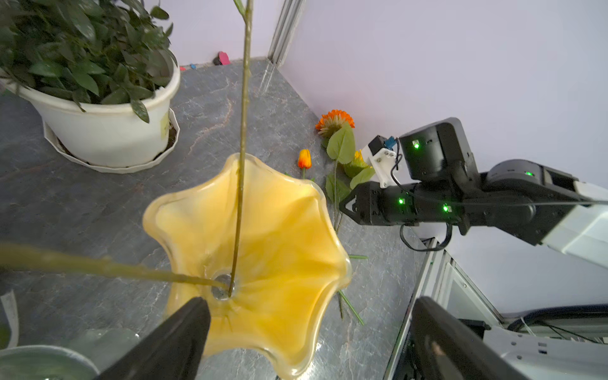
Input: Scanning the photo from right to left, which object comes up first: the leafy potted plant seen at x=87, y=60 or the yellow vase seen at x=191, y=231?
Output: the yellow vase
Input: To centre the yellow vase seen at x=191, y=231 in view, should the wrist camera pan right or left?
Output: left
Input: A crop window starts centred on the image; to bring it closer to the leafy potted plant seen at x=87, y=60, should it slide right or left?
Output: left
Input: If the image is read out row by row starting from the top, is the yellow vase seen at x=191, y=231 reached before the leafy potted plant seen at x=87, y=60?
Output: no
